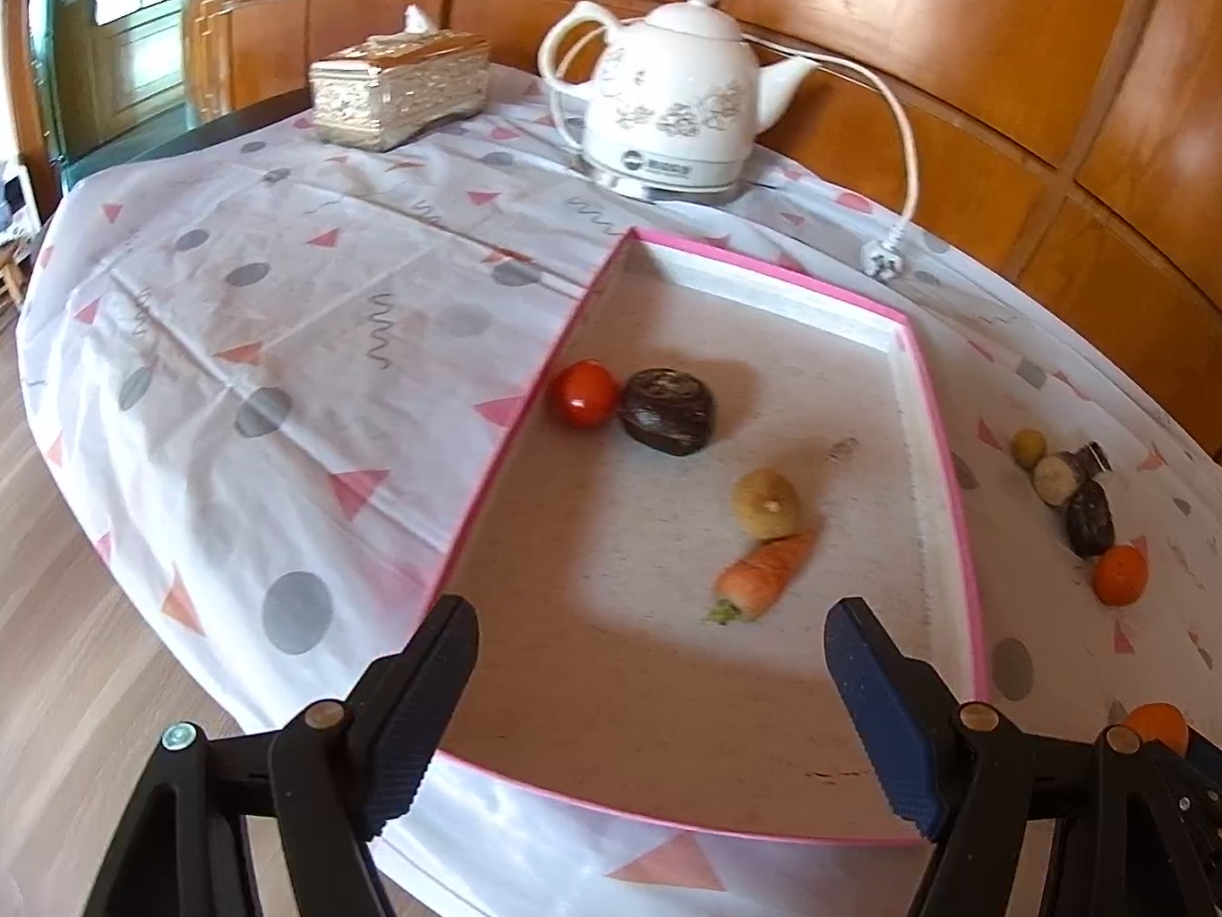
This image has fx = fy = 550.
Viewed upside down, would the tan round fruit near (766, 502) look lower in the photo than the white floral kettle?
No.
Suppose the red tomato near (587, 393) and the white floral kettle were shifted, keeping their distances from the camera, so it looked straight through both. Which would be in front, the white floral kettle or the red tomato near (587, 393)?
The red tomato.
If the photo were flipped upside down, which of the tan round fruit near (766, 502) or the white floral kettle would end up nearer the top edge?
The tan round fruit.
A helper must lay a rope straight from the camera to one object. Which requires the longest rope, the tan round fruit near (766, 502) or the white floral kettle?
The white floral kettle.
